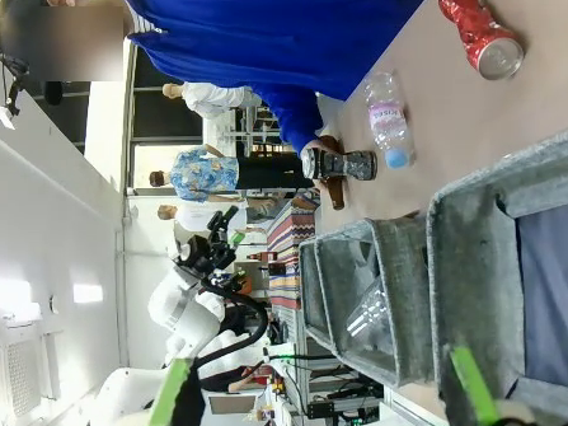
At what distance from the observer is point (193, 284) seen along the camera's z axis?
1038mm

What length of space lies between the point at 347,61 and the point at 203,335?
68.8 cm

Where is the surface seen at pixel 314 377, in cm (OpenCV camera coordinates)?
(16.9, 94.5, 251.2)

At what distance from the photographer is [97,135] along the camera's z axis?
5.118 m

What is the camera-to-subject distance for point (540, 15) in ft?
1.163

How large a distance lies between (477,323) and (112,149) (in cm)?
529.4

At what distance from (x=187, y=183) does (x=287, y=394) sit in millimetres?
2152

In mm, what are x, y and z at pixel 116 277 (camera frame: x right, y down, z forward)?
(-1995, 752, 5131)

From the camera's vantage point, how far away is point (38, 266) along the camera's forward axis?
124.24 inches

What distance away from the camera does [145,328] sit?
5.160 metres

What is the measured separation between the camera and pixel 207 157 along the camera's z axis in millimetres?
4082

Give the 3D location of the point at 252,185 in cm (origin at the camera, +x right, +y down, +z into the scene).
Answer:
(-28.9, -25.4, 413.1)

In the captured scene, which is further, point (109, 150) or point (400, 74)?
point (109, 150)

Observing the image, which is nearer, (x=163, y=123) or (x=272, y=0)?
(x=272, y=0)

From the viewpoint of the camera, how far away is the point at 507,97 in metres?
0.421

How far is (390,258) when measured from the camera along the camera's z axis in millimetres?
528

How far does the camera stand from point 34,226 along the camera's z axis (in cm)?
313.6

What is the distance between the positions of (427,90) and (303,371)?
203.0 cm

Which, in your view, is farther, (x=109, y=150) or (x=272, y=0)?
(x=109, y=150)

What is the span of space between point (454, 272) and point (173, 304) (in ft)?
2.450

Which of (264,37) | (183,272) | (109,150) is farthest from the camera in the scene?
(109,150)

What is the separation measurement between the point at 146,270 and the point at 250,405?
8.722 feet

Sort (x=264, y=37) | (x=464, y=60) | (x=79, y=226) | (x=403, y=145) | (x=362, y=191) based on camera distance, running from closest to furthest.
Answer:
(x=464, y=60)
(x=403, y=145)
(x=264, y=37)
(x=362, y=191)
(x=79, y=226)
